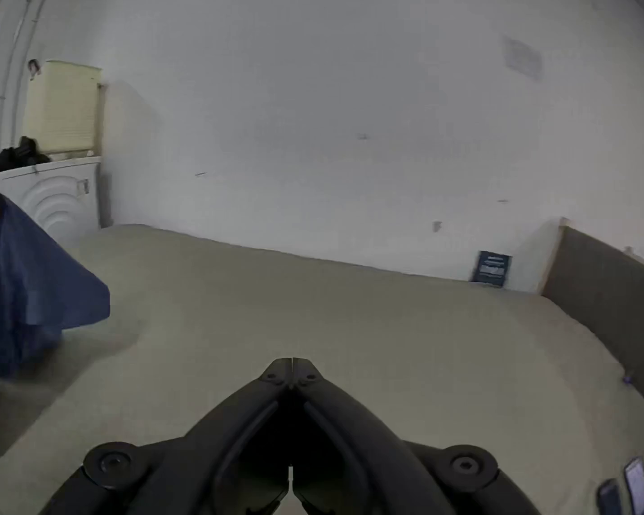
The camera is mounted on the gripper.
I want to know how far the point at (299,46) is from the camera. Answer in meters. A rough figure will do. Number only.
0.74
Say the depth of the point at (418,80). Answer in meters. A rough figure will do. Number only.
0.74
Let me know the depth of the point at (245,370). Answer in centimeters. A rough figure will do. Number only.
39
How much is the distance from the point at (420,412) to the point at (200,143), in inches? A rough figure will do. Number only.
44
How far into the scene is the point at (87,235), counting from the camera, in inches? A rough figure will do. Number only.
32
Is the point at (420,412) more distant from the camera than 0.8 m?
nope
